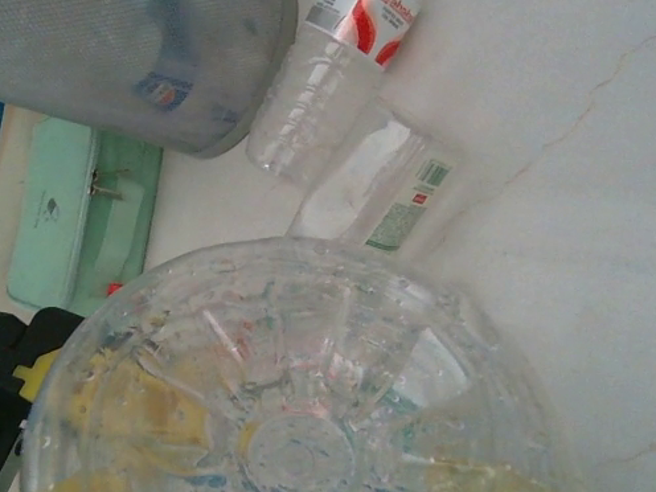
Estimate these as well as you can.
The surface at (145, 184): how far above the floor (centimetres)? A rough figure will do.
2
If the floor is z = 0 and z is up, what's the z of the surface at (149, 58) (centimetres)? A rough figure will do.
13
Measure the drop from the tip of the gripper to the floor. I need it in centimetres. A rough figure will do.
24
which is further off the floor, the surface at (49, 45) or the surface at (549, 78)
surface at (49, 45)
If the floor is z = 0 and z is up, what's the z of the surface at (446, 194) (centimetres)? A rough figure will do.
0
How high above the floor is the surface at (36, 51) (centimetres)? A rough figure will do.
20
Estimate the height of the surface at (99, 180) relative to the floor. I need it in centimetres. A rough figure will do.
8
